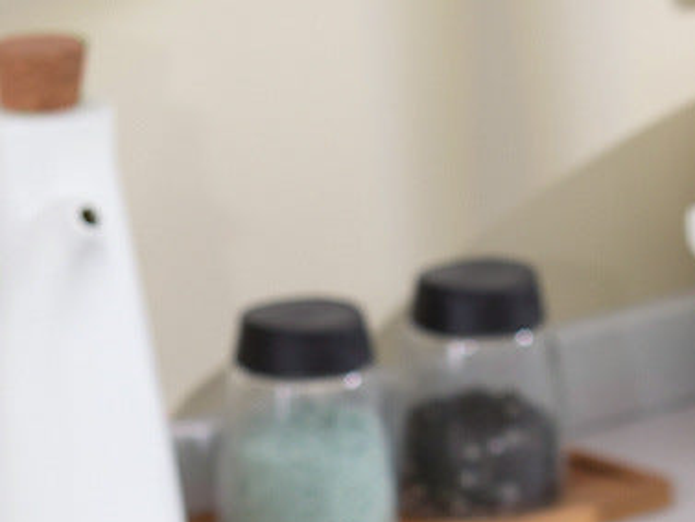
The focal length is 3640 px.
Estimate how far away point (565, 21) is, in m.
1.44
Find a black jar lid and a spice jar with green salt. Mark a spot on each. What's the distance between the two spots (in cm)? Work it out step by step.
Black jar lid: pixel (303, 338), depth: about 129.6 cm
Spice jar with green salt: pixel (305, 439), depth: about 131.4 cm
Offset across the image: about 3.5 cm
Depth offset = 131.4 - 129.6 = 1.8 cm
Total distance = sqrt(offset across the image^2 + depth offset^2) = sqrt(3.5^2 + 1.8^2) = 3.9 cm
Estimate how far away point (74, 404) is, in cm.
125.3
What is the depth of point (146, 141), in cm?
134.7
